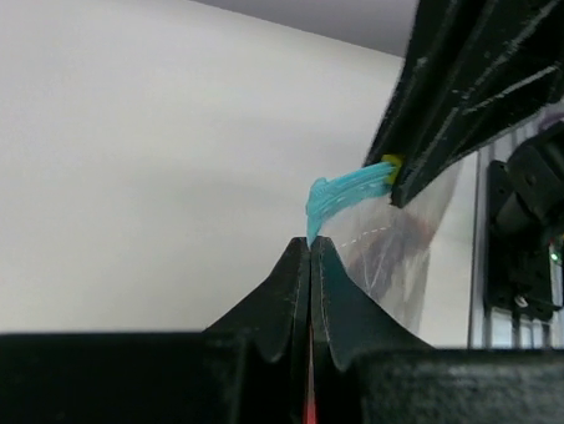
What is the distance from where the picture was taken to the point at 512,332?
478 millimetres

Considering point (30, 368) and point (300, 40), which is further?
point (300, 40)

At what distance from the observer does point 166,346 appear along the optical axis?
0.114 ft

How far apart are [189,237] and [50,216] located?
0.465 ft

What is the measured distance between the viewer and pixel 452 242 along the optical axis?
20.87 inches

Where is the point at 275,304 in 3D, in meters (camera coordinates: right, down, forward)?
(-0.001, 0.018, 0.094)

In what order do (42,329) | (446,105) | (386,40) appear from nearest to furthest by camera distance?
(446,105) → (42,329) → (386,40)

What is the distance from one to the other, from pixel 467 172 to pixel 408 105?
0.46m

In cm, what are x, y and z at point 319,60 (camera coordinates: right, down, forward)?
(5.3, -21.3, 67.2)

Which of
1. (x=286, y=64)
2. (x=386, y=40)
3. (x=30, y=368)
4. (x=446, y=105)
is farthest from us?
(x=386, y=40)

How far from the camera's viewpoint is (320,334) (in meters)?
0.08

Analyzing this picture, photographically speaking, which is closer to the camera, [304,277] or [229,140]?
[304,277]

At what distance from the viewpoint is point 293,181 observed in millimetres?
554

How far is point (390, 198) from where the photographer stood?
0.573 ft

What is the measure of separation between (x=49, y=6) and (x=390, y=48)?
499mm

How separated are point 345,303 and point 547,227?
0.44 metres

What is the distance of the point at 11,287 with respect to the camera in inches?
18.07

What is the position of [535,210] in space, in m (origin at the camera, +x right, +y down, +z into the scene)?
(0.236, -0.002, 0.439)

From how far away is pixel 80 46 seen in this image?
642 mm

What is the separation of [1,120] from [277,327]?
1.934 feet

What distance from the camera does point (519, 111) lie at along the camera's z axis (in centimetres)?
18.6

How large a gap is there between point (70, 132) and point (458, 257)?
0.46 metres

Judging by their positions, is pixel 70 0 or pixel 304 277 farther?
pixel 70 0
